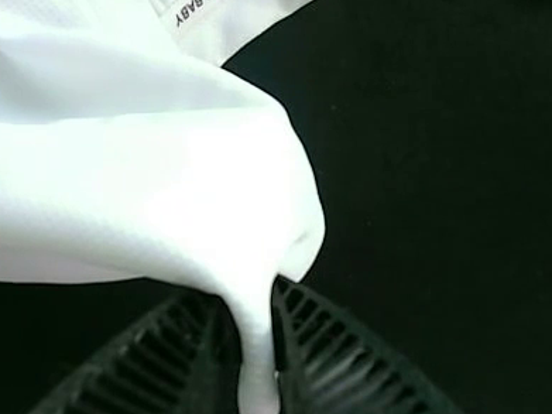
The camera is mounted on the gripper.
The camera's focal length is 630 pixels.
[request] Depth estimate for the point at 514,62, please.
1. 26.8 centimetres
2. 96.5 centimetres
3. 50.8 centimetres
4. 14.1 centimetres
[reply] 1
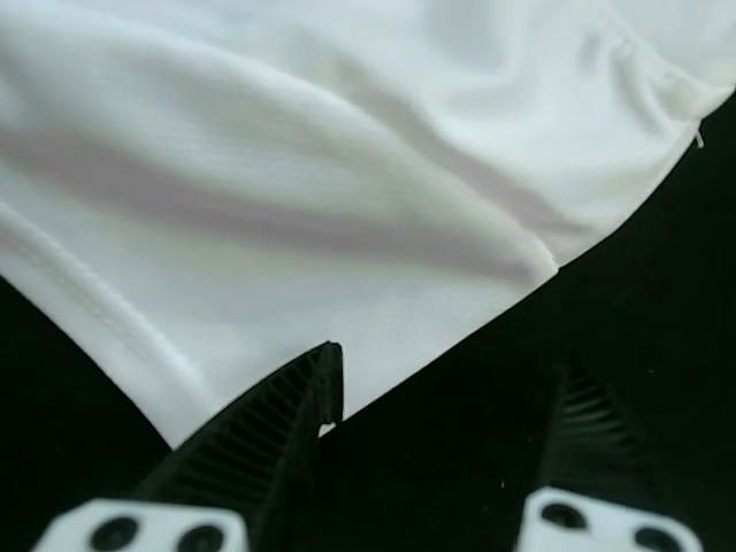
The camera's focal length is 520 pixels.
[request] Depth estimate for the point at 128,526, please.
1. 13.9 centimetres
2. 7.4 centimetres
[reply] 2
